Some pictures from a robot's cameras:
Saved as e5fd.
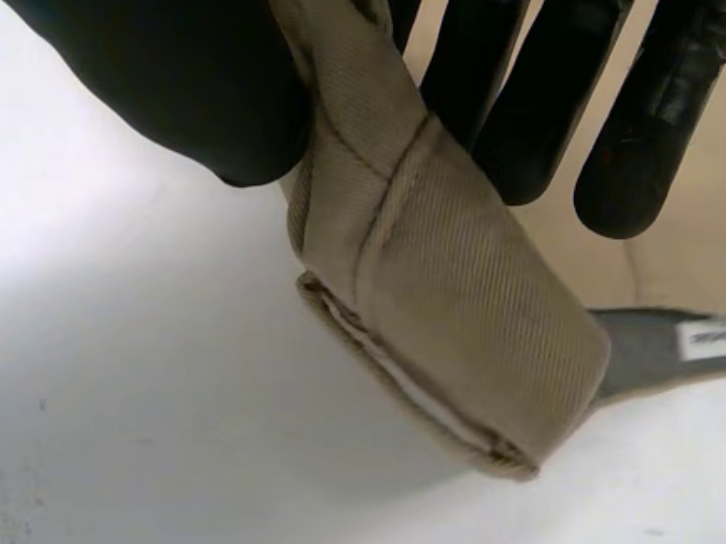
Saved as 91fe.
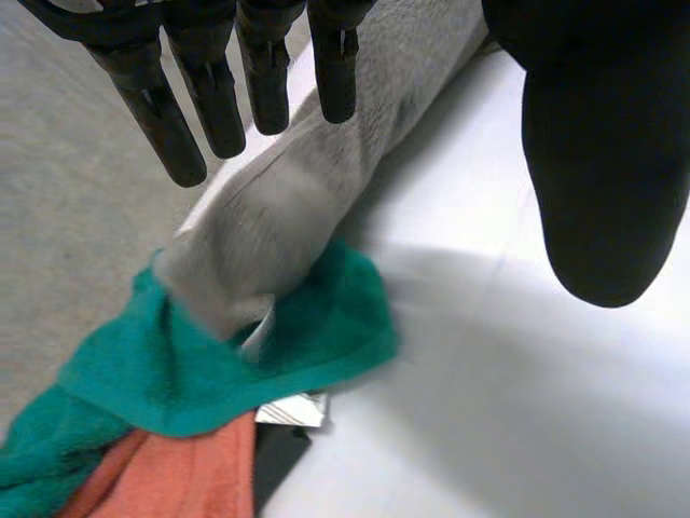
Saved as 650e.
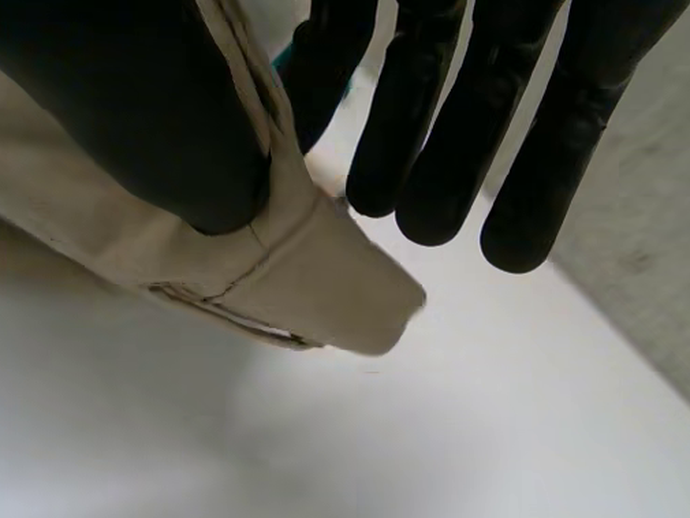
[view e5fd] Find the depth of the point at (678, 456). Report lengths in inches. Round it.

About 11 in from the camera.

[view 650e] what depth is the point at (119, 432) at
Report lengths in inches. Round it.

The depth is 9 in.

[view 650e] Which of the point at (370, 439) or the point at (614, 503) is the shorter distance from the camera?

The point at (370, 439), by the look of it.

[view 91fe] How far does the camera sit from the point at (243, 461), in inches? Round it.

9 in.

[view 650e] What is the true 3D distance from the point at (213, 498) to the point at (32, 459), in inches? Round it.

Close to 3 in.

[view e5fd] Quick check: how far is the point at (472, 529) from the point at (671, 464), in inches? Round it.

They're about 4 in apart.

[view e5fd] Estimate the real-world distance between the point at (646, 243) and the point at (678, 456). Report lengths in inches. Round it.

4 in

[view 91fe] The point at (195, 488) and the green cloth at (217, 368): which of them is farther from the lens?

The green cloth at (217, 368) is further away.

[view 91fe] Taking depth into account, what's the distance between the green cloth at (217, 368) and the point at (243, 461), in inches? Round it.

About 3 in.

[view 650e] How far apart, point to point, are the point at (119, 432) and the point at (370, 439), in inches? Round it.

They're about 5 in apart.

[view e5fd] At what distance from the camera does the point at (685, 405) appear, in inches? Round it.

Looks like 11 in.

